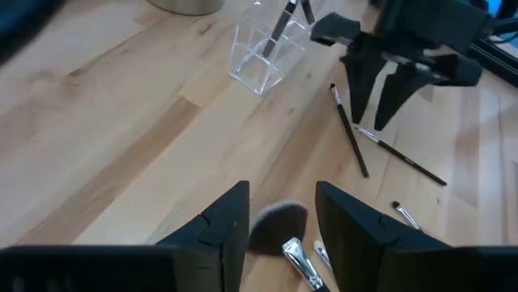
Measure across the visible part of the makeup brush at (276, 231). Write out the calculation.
Physical size ≈ 5.2 cm
Endpoints: (273, 255), (282, 201)
Size in pixels = √((282 − 273)² + (255 − 201)²) = 55 px
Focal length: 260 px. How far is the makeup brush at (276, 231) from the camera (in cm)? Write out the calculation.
Depth = focal length × physical size ÷ size in pixels = 260 × 5.2 ÷ 55 = 24.6 cm
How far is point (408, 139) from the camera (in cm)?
36.6
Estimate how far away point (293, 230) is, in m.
0.25
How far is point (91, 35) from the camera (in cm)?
30.5
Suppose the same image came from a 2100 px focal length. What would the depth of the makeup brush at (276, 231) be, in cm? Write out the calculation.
Depth = focal length × physical size ÷ size in pixels = 2100 × 5.2 ÷ 55 = 198.5 cm
